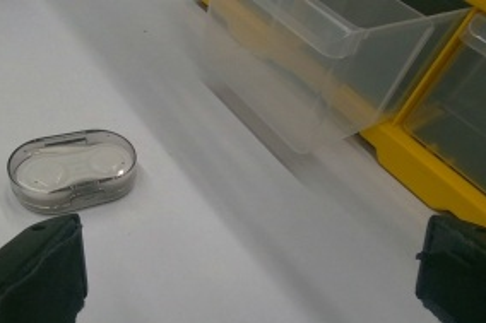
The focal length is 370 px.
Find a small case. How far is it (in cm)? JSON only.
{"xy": [72, 168], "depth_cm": 19.8}
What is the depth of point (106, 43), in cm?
30.2
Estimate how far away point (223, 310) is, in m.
0.176
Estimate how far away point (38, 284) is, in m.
0.070
